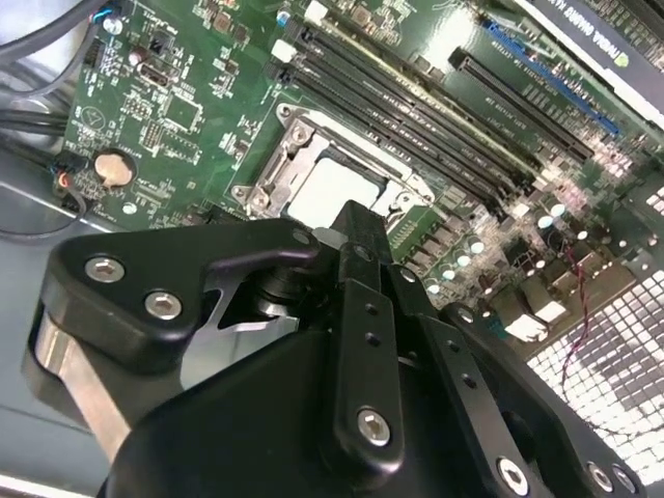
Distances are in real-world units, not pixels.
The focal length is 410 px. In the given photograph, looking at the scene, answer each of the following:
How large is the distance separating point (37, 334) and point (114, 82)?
17.5 centimetres

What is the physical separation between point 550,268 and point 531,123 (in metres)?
0.11

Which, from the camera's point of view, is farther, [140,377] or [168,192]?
[168,192]

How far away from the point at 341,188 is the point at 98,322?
17.6 cm

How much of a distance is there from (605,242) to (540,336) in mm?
71

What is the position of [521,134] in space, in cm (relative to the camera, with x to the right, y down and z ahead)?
(10.3, -6.0, 22.0)

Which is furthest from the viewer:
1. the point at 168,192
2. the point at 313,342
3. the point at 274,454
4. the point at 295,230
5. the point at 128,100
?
the point at 168,192

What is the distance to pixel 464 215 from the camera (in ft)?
0.82

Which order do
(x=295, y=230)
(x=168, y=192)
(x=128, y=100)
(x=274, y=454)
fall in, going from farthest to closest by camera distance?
(x=168, y=192) > (x=128, y=100) > (x=295, y=230) > (x=274, y=454)

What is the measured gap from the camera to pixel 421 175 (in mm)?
235

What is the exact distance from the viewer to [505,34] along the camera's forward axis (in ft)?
0.58

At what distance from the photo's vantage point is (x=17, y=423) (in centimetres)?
15.7

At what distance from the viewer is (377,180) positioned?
0.23m

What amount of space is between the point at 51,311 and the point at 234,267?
36mm

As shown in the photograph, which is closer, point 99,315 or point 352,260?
point 99,315

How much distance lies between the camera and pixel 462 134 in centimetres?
21.8

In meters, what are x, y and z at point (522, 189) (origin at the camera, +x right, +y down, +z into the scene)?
(0.105, -0.031, 0.223)

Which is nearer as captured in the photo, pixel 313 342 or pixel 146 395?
pixel 146 395

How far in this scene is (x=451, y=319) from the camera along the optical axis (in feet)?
0.39

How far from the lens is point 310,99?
212mm

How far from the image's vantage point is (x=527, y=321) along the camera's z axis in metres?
0.26

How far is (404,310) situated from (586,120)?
6.94 inches

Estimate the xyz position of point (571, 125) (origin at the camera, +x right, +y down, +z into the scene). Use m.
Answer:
(0.128, -0.064, 0.216)
